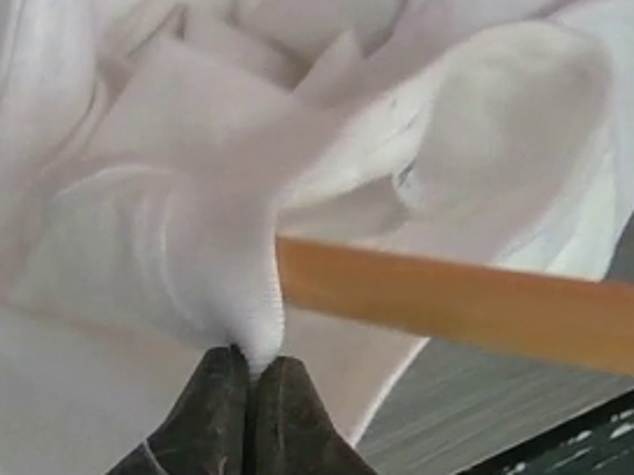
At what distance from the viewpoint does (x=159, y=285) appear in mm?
151

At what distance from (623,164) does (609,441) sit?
0.425 feet

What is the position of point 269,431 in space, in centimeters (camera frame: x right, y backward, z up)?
(-0.6, -10.6, -2.3)

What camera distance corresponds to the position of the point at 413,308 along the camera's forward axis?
0.146m

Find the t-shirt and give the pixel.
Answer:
[166, 103]

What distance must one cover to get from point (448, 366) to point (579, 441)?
84 mm

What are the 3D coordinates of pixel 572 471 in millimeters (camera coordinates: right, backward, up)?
(117, -424, -108)

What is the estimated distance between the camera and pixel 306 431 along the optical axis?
10.6 centimetres

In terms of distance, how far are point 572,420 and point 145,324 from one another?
311mm

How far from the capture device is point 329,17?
0.325m

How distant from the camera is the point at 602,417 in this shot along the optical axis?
1.406 feet

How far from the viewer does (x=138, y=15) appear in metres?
0.275

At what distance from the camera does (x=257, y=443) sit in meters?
0.103

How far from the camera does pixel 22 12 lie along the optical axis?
0.211m
